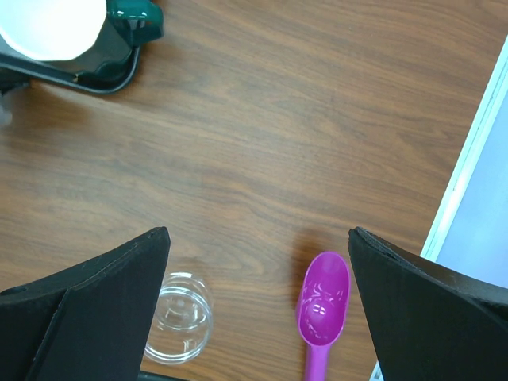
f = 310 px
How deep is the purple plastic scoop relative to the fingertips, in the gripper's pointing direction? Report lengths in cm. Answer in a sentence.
Along the tool axis, the purple plastic scoop sits beyond the tool tip by 6 cm.
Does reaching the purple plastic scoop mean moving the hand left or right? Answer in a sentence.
Horizontally, the purple plastic scoop is offset from the gripper to the right.
